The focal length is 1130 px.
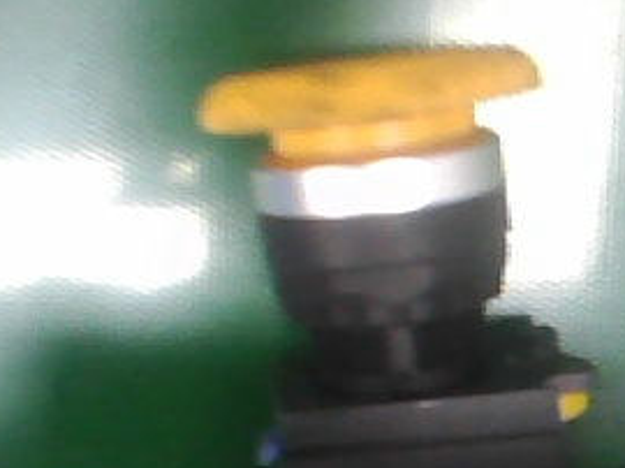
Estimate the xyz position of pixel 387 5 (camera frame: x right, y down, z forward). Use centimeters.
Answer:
(1.0, -3.0, 15.1)

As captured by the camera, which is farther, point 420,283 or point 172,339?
point 172,339

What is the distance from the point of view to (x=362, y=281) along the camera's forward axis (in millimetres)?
127

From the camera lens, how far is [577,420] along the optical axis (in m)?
0.156

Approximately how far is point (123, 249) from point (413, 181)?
4.8 centimetres

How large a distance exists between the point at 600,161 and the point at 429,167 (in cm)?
3.7

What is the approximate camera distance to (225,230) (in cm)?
15.4

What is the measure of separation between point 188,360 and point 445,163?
0.167 feet

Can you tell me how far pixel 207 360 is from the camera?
156 mm

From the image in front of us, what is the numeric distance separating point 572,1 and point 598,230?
0.030 m

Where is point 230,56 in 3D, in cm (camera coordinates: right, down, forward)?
(-1.1, -2.3, 15.2)

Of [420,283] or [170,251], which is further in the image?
[170,251]

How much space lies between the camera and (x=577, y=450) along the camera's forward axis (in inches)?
6.16

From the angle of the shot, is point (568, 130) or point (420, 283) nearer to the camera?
point (420, 283)

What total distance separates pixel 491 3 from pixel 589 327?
1.78 inches

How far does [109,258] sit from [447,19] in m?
0.055

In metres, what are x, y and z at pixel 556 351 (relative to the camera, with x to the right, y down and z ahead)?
(0.031, 0.015, 0.142)

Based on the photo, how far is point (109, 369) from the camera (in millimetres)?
156

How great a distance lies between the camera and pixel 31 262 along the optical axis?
0.507ft

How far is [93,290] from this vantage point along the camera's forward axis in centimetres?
15.5

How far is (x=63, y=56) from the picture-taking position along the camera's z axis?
152mm
